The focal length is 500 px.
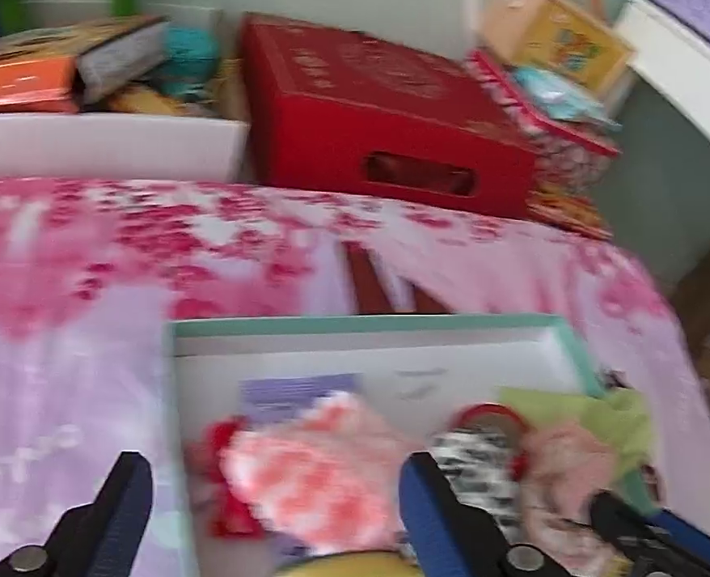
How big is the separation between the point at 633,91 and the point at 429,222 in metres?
0.767

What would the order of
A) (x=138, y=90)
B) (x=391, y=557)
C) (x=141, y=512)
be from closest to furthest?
(x=141, y=512)
(x=391, y=557)
(x=138, y=90)

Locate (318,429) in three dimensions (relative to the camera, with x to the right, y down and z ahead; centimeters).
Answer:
(-1.7, 6.6, 22.9)

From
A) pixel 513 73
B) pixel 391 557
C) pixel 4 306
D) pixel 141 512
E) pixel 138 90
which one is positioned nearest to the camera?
pixel 141 512

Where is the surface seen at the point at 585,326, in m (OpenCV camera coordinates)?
(0.213, 0.030, 0.421)

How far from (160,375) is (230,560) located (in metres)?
0.107

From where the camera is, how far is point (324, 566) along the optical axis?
15.0 cm

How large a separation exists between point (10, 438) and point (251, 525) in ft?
0.420

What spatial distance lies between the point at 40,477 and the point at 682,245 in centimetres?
174.1

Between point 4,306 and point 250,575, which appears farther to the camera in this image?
point 4,306

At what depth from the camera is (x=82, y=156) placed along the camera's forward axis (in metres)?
0.334

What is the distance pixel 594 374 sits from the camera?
0.340m

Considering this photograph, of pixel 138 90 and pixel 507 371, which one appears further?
pixel 138 90

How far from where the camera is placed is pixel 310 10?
23.84 inches

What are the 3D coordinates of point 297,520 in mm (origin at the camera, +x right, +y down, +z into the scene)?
(-21, 93, 184)

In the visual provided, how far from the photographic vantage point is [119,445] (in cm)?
21.6

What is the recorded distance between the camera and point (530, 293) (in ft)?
1.381

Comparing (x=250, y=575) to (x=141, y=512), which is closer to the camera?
(x=141, y=512)

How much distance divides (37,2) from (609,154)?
0.819 meters

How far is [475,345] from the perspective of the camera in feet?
1.148

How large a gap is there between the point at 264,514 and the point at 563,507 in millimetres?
148

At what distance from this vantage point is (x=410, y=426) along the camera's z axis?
0.286 m

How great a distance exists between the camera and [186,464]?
0.218 m
